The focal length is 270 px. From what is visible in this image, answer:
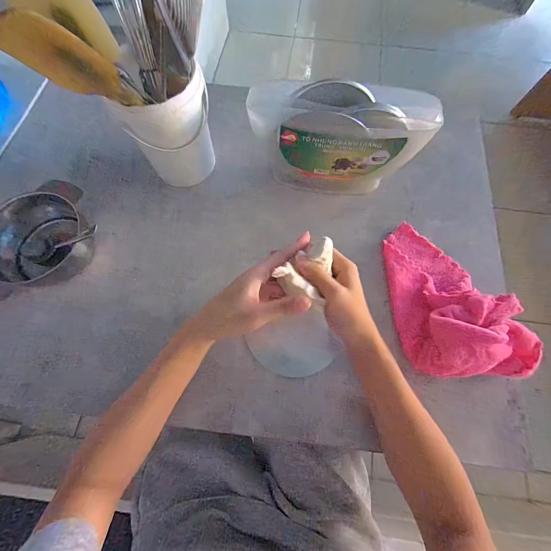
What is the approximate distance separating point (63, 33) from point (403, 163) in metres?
0.372

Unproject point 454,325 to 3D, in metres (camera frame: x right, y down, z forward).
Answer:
(0.207, 0.058, 0.308)

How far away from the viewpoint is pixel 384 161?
1.124 feet

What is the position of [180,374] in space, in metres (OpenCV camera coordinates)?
(-0.100, 0.104, 0.281)

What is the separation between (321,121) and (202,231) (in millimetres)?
217

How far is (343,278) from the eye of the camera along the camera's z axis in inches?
11.19

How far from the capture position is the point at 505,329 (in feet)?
1.009

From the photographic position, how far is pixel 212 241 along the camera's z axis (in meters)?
0.398

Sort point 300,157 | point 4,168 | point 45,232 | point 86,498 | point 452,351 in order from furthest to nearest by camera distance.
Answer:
point 4,168
point 45,232
point 300,157
point 452,351
point 86,498

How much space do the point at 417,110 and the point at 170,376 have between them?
41.5 centimetres

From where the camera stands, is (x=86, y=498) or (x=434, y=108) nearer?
(x=86, y=498)

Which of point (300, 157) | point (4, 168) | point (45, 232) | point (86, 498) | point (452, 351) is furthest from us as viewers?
point (4, 168)

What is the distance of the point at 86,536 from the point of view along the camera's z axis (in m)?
0.214

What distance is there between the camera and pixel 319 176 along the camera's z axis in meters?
0.379

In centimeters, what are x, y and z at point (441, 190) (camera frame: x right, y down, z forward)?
(26.3, -13.5, 42.1)

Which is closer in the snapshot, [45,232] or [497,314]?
[497,314]

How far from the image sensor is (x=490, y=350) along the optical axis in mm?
303

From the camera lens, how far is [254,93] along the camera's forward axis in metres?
0.321

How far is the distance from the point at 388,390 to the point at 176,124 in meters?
0.386

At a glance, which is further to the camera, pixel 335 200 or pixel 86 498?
pixel 335 200

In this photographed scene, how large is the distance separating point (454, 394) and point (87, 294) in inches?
19.21

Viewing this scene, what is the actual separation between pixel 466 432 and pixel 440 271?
199 millimetres

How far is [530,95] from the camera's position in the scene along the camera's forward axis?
920mm
